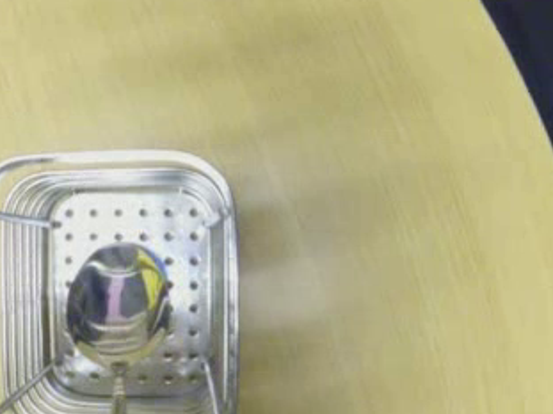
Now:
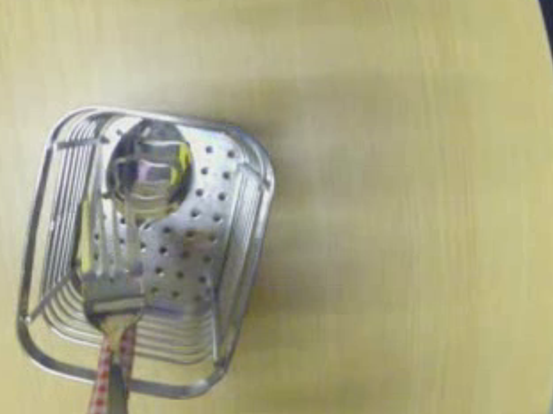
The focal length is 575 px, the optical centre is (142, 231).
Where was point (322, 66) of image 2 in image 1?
[272, 106]
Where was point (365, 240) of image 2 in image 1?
[366, 282]
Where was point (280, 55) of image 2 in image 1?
[224, 104]
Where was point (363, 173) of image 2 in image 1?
[344, 210]
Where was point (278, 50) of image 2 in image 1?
[221, 98]
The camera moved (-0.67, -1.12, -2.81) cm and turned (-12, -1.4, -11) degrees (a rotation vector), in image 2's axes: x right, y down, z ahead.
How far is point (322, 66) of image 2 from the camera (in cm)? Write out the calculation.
Same point in image 1: (272, 106)
Lens distortion: too large to triangulate
Estimated depth ~ 26.7 cm
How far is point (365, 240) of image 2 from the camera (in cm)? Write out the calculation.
Same point in image 1: (366, 282)
Lens distortion: too large to triangulate
Estimated depth ~ 27.6 cm
